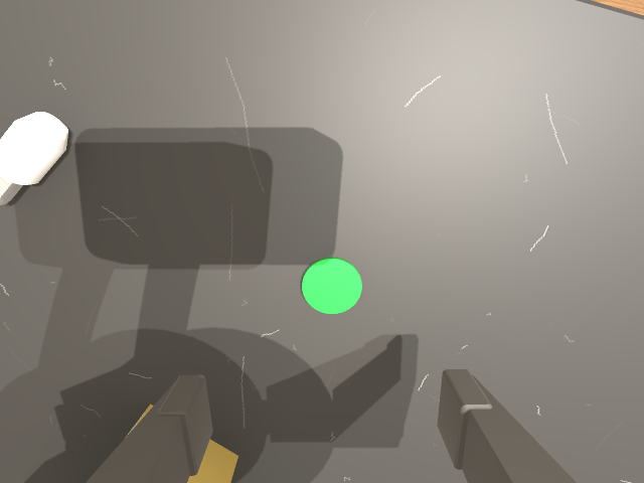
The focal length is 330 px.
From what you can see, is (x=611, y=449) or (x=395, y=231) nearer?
(x=395, y=231)

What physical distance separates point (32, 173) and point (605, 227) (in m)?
0.18

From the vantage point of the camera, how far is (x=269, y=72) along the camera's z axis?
3.97 inches

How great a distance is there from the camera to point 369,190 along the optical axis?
0.11m

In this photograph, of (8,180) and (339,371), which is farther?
(339,371)

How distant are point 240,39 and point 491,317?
12.5 cm

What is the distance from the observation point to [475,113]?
4.04 inches

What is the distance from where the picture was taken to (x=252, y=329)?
0.412 feet

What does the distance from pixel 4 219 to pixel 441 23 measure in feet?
0.51

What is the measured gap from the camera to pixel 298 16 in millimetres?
96

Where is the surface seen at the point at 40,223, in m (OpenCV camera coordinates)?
(-0.098, -0.006, 0.116)

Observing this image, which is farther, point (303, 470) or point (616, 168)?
point (303, 470)

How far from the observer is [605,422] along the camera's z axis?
0.13 metres

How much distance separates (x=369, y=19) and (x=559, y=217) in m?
0.09

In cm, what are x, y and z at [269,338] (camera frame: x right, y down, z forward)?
(-2.0, 3.7, 12.6)

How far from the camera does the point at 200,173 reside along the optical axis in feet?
0.36

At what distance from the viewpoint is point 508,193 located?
10.9 cm
